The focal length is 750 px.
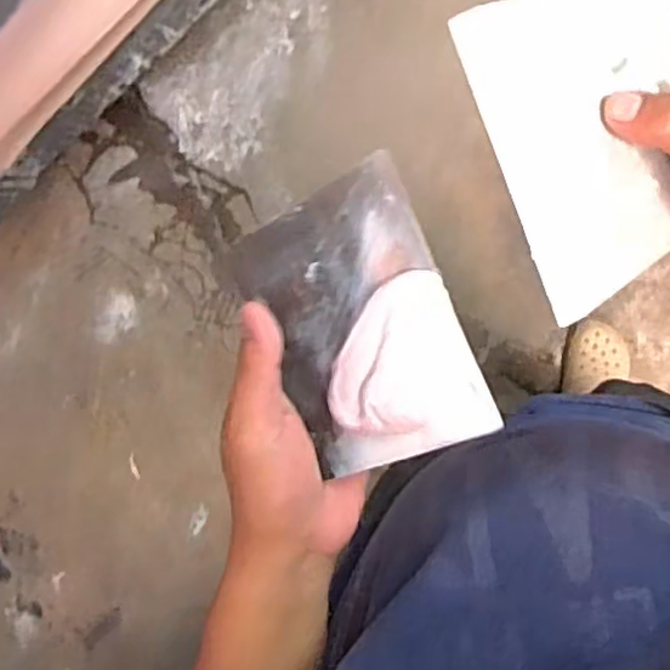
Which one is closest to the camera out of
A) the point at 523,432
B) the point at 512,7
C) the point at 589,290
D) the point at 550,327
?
the point at 512,7

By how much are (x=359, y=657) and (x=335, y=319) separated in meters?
0.162

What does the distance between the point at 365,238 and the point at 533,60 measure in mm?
109

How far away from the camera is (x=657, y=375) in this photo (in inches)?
56.00

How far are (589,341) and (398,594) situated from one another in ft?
3.580

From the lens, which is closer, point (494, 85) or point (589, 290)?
point (494, 85)

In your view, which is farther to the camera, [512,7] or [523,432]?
[523,432]

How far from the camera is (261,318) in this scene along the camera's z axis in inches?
14.00

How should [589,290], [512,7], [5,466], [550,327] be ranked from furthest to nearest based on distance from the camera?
[5,466] > [550,327] > [589,290] > [512,7]

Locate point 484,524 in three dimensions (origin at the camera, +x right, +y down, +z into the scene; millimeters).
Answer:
(78, 98, 388)

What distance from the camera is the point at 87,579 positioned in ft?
5.303

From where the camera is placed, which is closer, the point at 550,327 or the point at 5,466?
the point at 550,327

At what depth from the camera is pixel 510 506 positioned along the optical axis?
0.391m

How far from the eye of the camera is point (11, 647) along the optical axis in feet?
5.474

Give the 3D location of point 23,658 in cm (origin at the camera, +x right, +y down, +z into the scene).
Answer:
(-66.1, 68.9, 164.4)

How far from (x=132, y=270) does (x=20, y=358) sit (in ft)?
0.967

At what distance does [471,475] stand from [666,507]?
4.32 inches

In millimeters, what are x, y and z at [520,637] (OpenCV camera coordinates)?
(83, 135, 335)

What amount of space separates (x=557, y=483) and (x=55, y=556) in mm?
1442

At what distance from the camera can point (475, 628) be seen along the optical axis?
34.7 cm

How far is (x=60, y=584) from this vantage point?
160.8cm

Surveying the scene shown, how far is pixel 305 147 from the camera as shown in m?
1.562

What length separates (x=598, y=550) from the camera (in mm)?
352
